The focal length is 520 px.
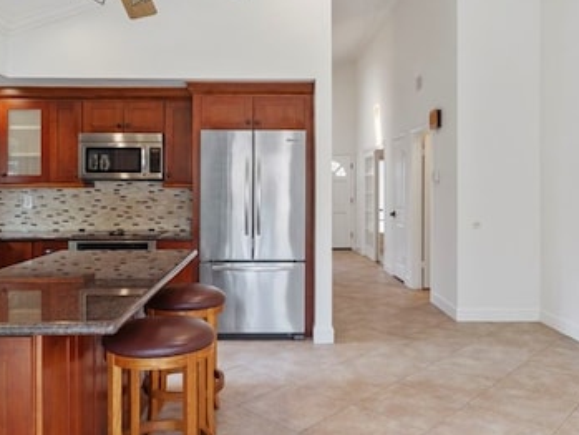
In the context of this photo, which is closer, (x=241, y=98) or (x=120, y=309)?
(x=120, y=309)

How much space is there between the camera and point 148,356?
77.8 inches

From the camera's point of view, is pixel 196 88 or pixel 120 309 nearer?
pixel 120 309

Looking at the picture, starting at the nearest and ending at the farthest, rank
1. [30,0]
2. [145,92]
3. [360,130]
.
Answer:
[30,0] < [145,92] < [360,130]

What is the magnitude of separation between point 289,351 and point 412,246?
10.7ft

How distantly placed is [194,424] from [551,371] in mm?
2898

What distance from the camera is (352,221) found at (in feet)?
36.6

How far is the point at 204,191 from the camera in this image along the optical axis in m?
4.51

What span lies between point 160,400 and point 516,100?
431 centimetres

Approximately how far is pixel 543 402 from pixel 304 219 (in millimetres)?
2229

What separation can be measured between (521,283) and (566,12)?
255 centimetres

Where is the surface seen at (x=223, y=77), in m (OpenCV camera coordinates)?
(-0.59, -1.23, 4.52)

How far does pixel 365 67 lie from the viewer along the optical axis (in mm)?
9967

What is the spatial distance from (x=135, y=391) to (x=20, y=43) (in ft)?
11.9

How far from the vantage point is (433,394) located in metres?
3.41

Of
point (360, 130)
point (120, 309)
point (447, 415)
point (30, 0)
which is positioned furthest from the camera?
point (360, 130)

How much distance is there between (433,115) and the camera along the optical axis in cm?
571

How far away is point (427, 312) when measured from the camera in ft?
18.5

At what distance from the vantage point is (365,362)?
13.2 feet

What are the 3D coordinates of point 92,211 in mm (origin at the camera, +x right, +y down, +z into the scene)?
(-2023, -62, 5260)

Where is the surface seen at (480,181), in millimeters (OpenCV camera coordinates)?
(1899, -359, 5195)

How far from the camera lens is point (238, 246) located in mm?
4527
